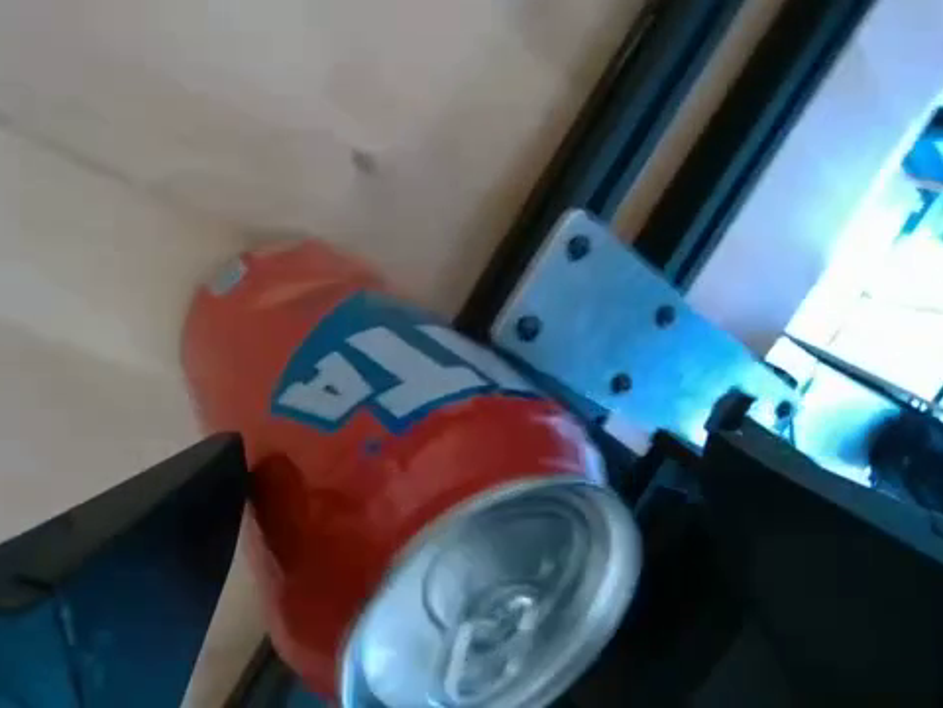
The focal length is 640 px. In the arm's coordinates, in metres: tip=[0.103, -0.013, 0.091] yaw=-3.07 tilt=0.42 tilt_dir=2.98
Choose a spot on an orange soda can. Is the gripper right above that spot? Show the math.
Orange soda can: at (388, 472)
Going straight down, the gripper lands at: (321, 268)
Error right in the picture ≈ -0.021 m (measured parallel to the ground, though from here the point appears right of the landing spot)
Error up in the picture ≈ 0.007 m (measured parallel to the ground, though from here the point appears below the landing spot)
Picture right, in the arm's axes = (cos(yaw), sin(yaw)) = (cos(-3.07), sin(-3.07)) = (-0.997, -0.072)
Picture up, in the arm's axes = (-sin(yaw), cos(yaw)) = (0.072, -0.997)
Move = error right × picture right + error up × picture up = -0.021 × (-0.997, -0.072) + 0.007 × (0.072, -0.997) = (0.021, -0.005) m
Target = tip + move = (0.103, -0.013) + (0.021, -0.005) = (0.124, -0.018) m
Length of the move = √(0.021² + (-0.005)²) = 0.022 m
Lined up (within 0.02 m)? 0.022 ≥ 0.02, so no
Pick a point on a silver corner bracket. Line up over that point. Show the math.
Silver corner bracket: at (625, 337)
Going straight down, the gripper lands at: (321, 268)
Error right in the picture ≈ 0.108 m
Error up in the picture ≈ -0.035 m
Picture right, in the arm's axes = (cos(yaw), sin(yaw)) = (cos(-3.07), sin(-3.07)) = (-0.997, -0.072)
Picture up, in the arm's axes = (-sin(yaw), cos(yaw)) = (0.072, -0.997)
Move = error right × picture right + error up × picture up = 0.108 × (-0.997, -0.072) + (-0.035) × (0.072, -0.997) = (-0.110, 0.027) m
Target = tip + move = (0.103, -0.013) + (-0.110, 0.027) = (-0.007, 0.014) m
Length of the move = √((-0.110)² + 0.027²) = 0.113 m
Already lined up (within 0.02 m)? 0.113 ≥ 0.02, so no
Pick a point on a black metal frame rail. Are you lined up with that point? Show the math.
Black metal frame rail: at (723, 136)
Going straight down, the gripper lands at: (321, 268)
Error right in the picture ≈ 0.157 m
Error up in the picture ≈ 0.032 m
Picture right, in the arm's axes = (cos(yaw), sin(yaw)) = (cos(-3.07), sin(-3.07)) = (-0.997, -0.072)
Picture up, in the arm's axes = (-sin(yaw), cos(yaw)) = (0.072, -0.997)
Move = error right × picture right + error up × picture up = 0.157 × (-0.997, -0.072) + 0.032 × (0.072, -0.997) = (-0.154, -0.043) m
Target = tip + move = (0.103, -0.013) + (-0.154, -0.043) = (-0.051, -0.056) m
Length of the move = √((-0.154)² + (-0.043)²) = 0.160 m
Lined up (within 0.02 m)? 0.160 ≥ 0.02, so no
